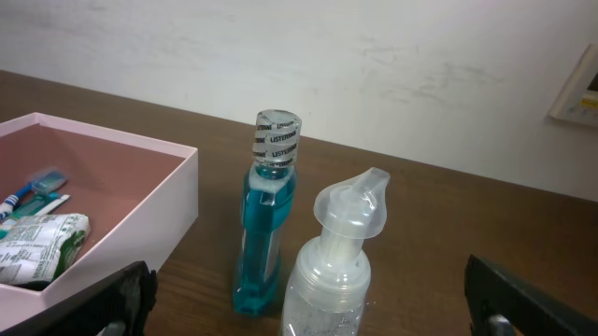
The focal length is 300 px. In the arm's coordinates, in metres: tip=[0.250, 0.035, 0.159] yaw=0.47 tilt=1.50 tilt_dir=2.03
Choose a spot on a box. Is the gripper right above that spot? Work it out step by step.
Box: at (129, 172)
Spot straight below the gripper: below the image
Error right in the image: about -0.176 m
Error up in the image: about 0.236 m
Image right, in the arm's axes = (cos(yaw), sin(yaw)) = (cos(0.47), sin(0.47)) = (0.892, 0.453)
Image up, in the arm's axes = (-sin(yaw), cos(yaw)) = (-0.453, 0.892)
Move = error right * image right + error up * image up = -0.176 * (0.892, 0.453) + 0.236 * (-0.453, 0.892) = (-0.264, 0.131) m
New position = tip + move = (0.250, 0.035) + (-0.264, 0.131) = (-0.014, 0.166) m
Distance to move = sqrt((-0.264)^2 + 0.131^2) = 0.295 m
Lined up (within 0.02 m)? 0.295 >= 0.02, so no
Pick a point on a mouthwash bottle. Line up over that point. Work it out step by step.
Mouthwash bottle: at (271, 177)
Spot straight below the gripper: below the image
Error right in the image: about -0.012 m
Error up in the image: about 0.116 m
Image right, in the arm's axes = (cos(yaw), sin(yaw)) = (cos(0.47), sin(0.47)) = (0.892, 0.453)
Image up, in the arm's axes = (-sin(yaw), cos(yaw)) = (-0.453, 0.892)
Move = error right * image right + error up * image up = -0.012 * (0.892, 0.453) + 0.116 * (-0.453, 0.892) = (-0.063, 0.098) m
New position = tip + move = (0.250, 0.035) + (-0.063, 0.098) = (0.187, 0.133) m
Distance to move = sqrt((-0.063)^2 + 0.098^2) = 0.117 m
Already lined up (within 0.02 m)? 0.117 >= 0.02, so no
